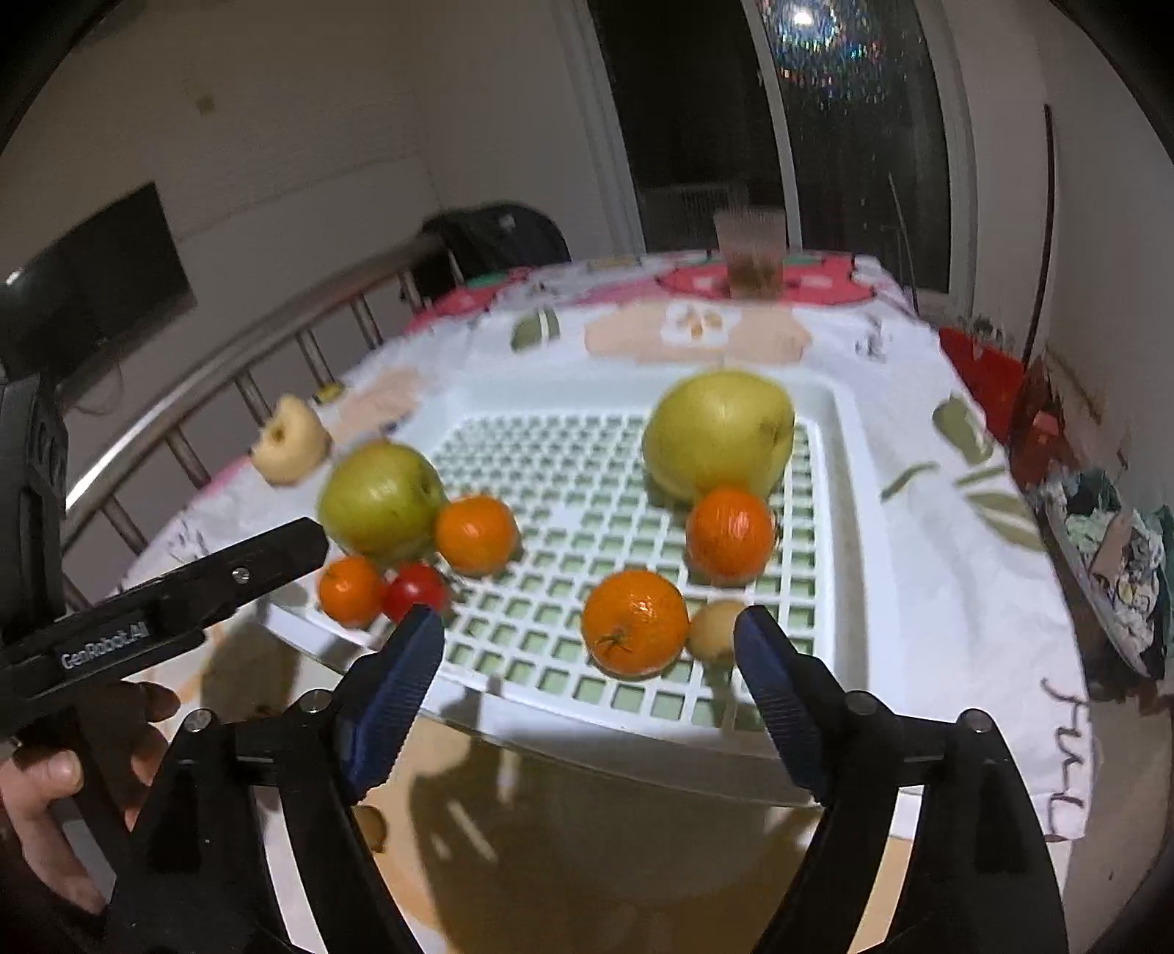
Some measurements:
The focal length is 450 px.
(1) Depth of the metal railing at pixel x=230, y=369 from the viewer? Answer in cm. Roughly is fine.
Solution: Looks like 49 centimeters.
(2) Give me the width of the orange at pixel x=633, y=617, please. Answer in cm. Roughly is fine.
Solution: 4 centimeters or so.
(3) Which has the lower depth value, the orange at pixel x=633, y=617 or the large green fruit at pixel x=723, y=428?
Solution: The orange is the nearer one.
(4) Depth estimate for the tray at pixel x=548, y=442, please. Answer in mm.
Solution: About 307 millimeters from the camera.
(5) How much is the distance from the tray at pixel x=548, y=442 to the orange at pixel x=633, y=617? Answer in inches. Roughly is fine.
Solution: About 7 inches apart.
